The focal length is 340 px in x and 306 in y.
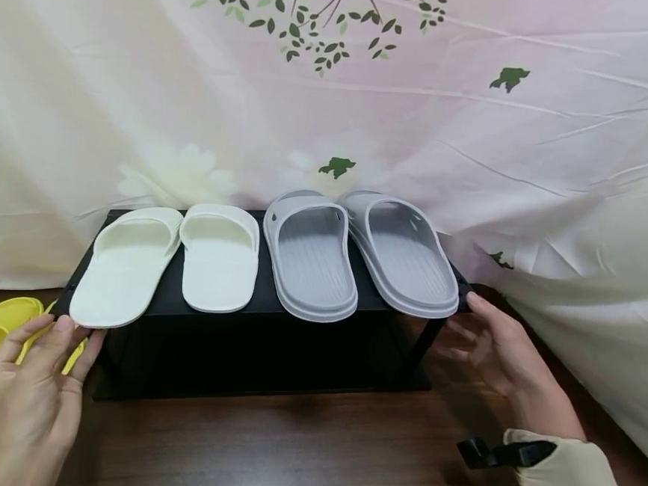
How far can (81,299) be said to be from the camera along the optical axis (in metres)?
0.311

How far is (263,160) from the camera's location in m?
0.483

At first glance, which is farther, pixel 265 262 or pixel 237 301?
pixel 265 262

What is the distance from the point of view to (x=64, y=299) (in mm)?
313

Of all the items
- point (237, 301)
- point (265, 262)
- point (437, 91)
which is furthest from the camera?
point (437, 91)

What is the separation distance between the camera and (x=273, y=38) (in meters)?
0.357

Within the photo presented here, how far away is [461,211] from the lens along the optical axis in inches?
21.68

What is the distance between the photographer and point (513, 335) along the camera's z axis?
1.276 ft

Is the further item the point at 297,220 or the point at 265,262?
the point at 297,220

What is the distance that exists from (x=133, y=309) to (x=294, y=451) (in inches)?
10.66

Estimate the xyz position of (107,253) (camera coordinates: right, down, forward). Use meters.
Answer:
(-0.258, 0.014, 0.377)

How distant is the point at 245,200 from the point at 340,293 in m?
0.249

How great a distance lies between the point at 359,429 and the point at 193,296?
290mm

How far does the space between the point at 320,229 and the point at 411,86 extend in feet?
0.735

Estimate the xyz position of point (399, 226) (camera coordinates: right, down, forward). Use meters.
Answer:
(0.103, -0.026, 0.514)

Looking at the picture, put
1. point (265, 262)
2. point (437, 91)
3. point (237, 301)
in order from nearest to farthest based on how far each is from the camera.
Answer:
point (237, 301) < point (265, 262) < point (437, 91)

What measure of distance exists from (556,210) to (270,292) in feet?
1.331

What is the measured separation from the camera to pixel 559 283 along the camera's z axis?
1.762ft

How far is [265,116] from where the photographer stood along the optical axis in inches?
16.94

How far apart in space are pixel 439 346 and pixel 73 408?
442mm

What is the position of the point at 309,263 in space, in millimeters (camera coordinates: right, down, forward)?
(-18, 27, 412)

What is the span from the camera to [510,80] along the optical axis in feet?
1.527

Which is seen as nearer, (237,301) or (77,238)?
(237,301)
